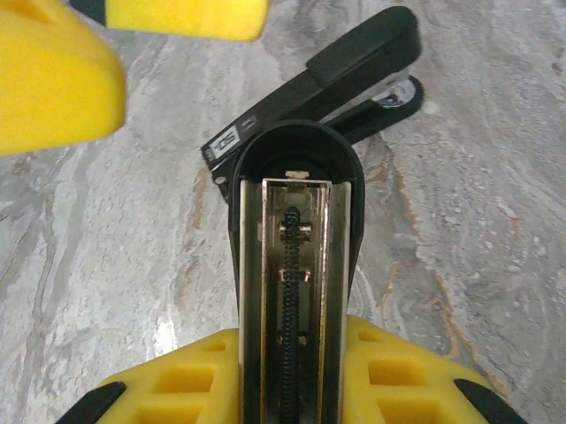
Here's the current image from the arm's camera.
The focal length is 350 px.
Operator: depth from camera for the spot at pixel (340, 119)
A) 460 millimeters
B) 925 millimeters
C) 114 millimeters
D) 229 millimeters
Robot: D)
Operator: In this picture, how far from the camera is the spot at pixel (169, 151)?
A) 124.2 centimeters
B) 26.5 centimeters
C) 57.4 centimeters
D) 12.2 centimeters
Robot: B)
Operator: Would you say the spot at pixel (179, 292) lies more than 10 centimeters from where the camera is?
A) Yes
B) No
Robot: A)
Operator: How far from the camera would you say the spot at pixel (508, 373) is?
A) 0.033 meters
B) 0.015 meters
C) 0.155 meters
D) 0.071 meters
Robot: C)
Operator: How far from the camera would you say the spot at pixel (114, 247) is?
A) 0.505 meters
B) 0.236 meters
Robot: B)
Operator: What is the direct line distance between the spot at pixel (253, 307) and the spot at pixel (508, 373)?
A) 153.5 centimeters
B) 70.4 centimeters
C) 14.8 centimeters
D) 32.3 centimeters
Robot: C)
